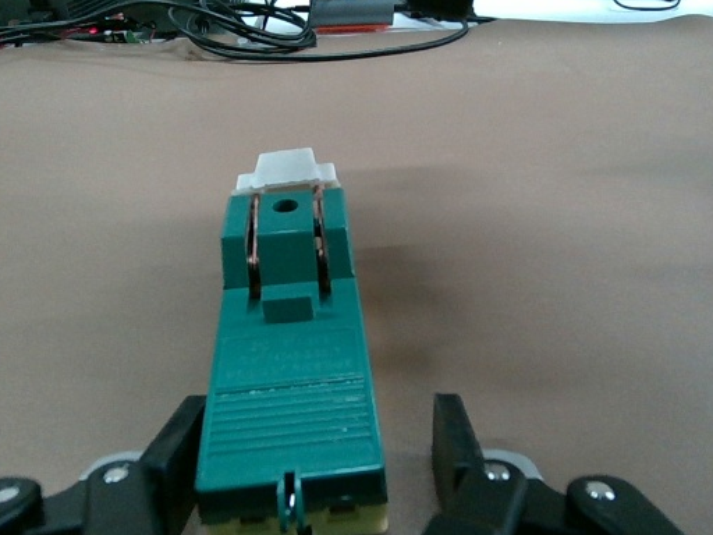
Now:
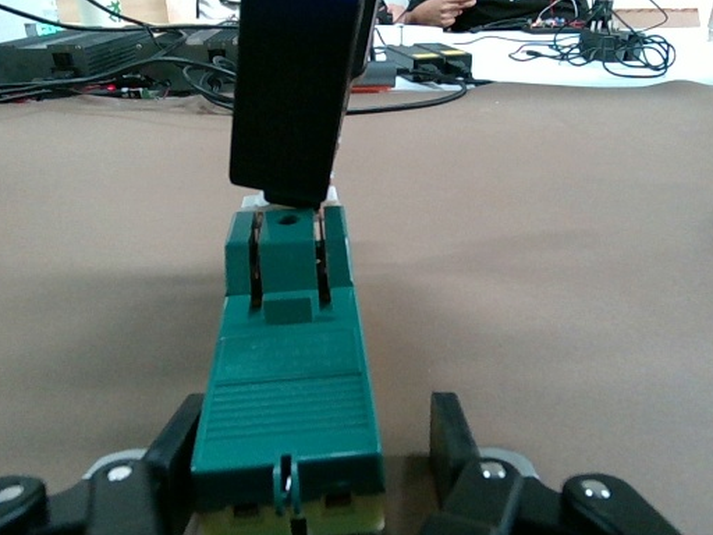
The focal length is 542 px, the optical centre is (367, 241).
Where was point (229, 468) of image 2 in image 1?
[233, 487]
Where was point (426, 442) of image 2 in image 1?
[429, 439]
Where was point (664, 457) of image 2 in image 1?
[665, 449]
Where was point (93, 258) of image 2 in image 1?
[86, 232]
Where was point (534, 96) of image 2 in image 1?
[538, 35]
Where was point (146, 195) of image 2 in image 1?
[137, 158]
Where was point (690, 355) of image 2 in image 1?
[693, 337]
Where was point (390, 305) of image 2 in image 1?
[391, 283]
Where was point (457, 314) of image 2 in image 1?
[459, 292]
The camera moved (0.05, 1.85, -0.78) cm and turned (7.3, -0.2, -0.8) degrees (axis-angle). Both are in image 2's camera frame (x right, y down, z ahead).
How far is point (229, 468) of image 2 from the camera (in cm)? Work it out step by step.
In image 1: (233, 487)
Lens distortion: small
Corrected for the turn = (233, 487) rotated by (-7.3, 0.2, 0.8) degrees = (222, 574)
Shift in y = 574 - 468 = 106 px
Pixels from centre = 574 - 241 = 333 px
Depth = (focal length × move down - pixels from centre × move ahead) / shift = (542 × 1.85 - 333 × (-0.78)) / 106 = (1002.7 - (-259.74)) / 106 = 1262.44 / 106 = 11.9 cm
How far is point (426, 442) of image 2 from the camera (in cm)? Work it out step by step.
In image 1: (429, 439)
Lens distortion: small
Corrected for the turn = (429, 439) rotated by (-7.3, 0.2, 0.8) degrees = (431, 523)
Shift in y = 523 - 442 = 81 px
Pixels from centre = 523 - 241 = 282 px
Depth = (focal length × move down - pixels from centre × move ahead) / shift = (542 × 1.85 - 282 × (-0.78)) / 81 = (1002.7 - (-219.96)) / 81 = 1222.66 / 81 = 15.1 cm
